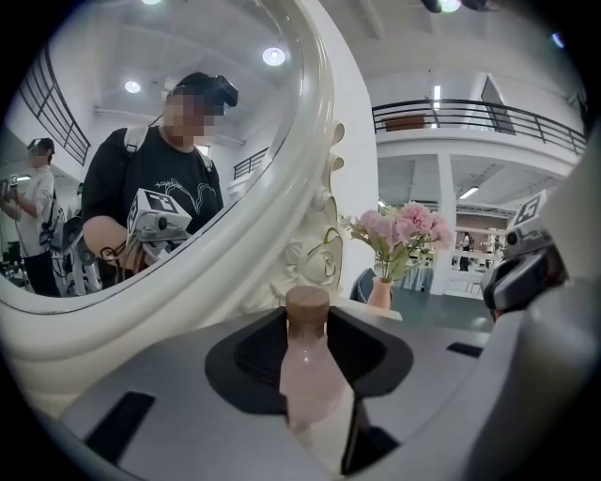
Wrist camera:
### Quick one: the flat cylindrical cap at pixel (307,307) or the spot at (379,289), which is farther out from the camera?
spot at (379,289)

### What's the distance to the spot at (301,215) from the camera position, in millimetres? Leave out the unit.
139

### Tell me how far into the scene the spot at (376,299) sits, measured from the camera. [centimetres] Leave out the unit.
28.9

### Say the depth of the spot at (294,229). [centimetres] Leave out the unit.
13.3

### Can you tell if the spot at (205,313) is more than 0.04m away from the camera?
Yes.

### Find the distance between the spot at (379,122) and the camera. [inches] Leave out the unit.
91.3

